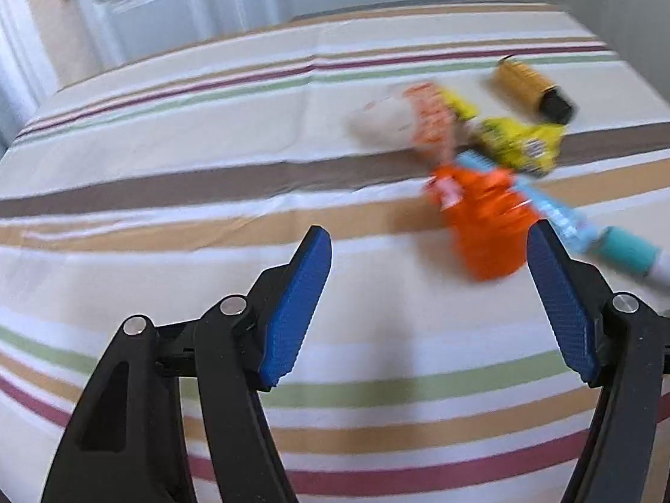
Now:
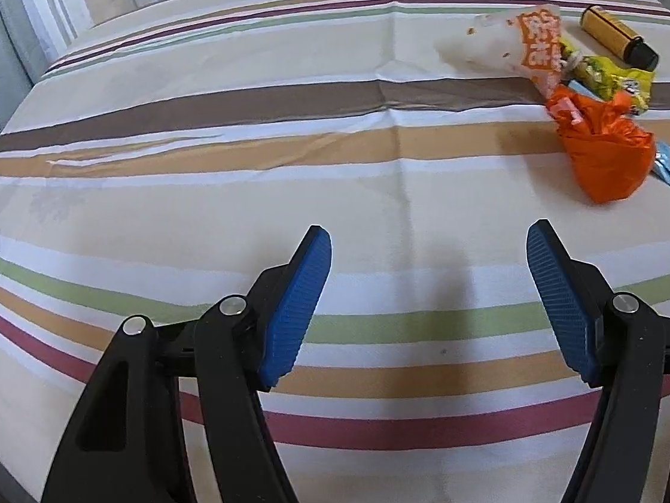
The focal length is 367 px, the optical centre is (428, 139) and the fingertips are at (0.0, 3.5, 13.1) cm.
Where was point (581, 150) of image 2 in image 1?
[464, 227]
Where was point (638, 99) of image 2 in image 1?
[542, 160]
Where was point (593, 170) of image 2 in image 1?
[474, 248]
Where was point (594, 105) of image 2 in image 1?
[473, 183]
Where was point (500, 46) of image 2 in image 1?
[395, 120]
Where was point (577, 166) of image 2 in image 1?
[463, 242]
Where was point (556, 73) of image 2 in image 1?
[448, 145]
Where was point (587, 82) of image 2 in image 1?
[486, 148]
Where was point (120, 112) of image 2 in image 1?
[73, 190]
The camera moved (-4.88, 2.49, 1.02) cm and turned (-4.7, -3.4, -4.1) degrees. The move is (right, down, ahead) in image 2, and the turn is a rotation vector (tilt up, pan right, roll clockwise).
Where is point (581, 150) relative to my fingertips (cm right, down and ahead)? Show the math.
In image 1: (464, 227)
Lens distortion: too large to triangulate
Estimated depth ~ 15.6 cm
Right of the camera ~ 6.9 cm
Down from the camera ~ 0.5 cm
From the fingertips = (right, down, depth) - fingertips = (6.9, 0.5, 15.6) - (0.0, 3.5, 13.1) = (6.9, -3.0, 2.5) cm
Between the fingers? no
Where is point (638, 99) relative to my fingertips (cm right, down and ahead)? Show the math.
In image 1: (542, 160)
Lens distortion: too large to triangulate
Estimated depth ~ 19.6 cm
Right of the camera ~ 12.8 cm
Down from the camera ~ -2.4 cm
From the fingertips = (right, down, depth) - fingertips = (12.8, -2.4, 19.6) - (0.0, 3.5, 13.1) = (12.8, -5.9, 6.5) cm
Between the fingers? no
